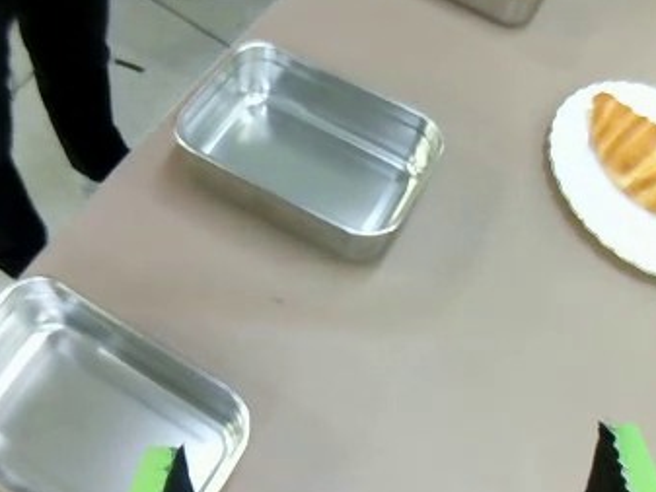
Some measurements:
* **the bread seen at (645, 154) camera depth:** 569mm
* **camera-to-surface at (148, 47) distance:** 1836mm
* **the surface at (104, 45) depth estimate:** 1201mm
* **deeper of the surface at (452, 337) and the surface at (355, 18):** The surface at (355, 18)
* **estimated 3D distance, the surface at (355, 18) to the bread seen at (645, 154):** 303mm
